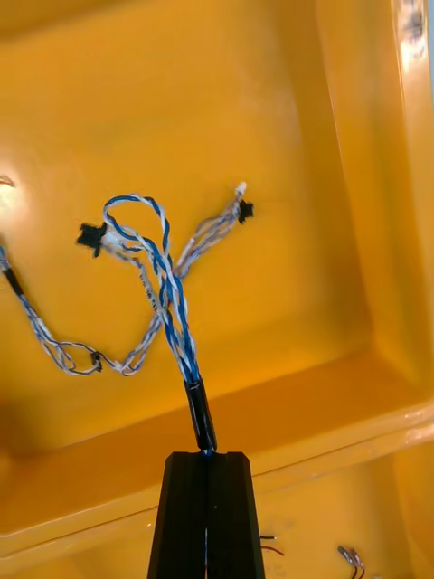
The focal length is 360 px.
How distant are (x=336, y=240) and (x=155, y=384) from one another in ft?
0.56

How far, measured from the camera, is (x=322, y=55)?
0.22m

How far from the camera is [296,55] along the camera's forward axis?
8.55 inches

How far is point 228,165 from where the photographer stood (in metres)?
0.23

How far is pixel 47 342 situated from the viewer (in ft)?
0.83

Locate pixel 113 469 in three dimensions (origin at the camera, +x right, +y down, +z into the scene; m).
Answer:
(-0.066, 0.125, 0.246)

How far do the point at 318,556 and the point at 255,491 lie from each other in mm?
183

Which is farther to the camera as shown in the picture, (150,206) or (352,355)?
(352,355)

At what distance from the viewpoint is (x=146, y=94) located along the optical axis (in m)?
0.21

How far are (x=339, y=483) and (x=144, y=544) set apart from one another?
183mm

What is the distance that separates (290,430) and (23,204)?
0.23 meters

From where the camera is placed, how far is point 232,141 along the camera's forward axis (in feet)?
0.74

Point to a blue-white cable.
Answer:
(166,289)

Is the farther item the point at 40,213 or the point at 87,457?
the point at 87,457

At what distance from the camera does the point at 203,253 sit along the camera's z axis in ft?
0.80

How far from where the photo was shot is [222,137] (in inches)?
8.89

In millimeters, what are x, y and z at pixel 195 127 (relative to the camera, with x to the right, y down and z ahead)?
(-8, -102, 223)
